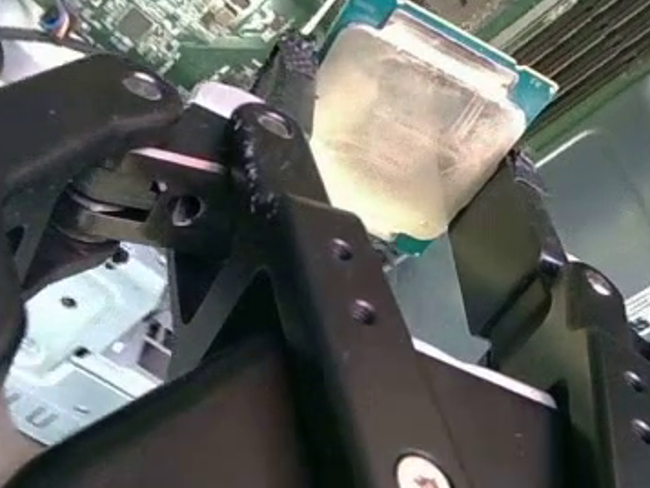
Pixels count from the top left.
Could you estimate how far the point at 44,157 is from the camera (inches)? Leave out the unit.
3.2
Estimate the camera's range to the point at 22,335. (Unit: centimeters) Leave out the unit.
6.5
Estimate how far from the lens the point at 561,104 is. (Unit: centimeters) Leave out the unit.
30.2
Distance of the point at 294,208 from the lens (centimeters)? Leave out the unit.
9.0
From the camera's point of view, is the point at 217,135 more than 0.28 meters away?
No
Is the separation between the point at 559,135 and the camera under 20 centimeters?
No
